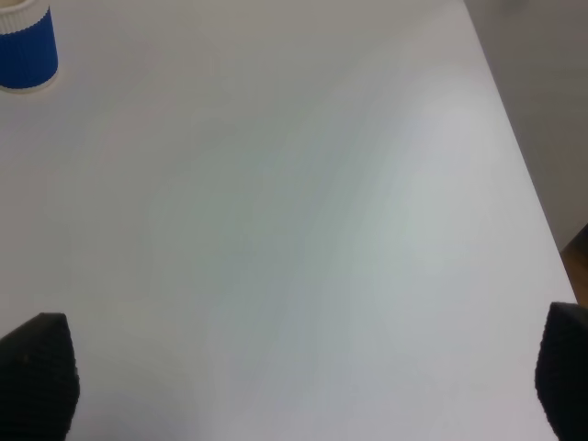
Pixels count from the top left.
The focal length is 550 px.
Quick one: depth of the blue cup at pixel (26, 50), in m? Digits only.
0.380
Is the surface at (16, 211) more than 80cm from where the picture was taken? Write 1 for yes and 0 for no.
0
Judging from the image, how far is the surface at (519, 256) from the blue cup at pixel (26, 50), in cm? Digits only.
37.8
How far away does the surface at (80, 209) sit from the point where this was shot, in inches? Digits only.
14.4
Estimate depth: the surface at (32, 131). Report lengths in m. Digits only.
0.399
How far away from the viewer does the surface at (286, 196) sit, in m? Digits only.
0.407
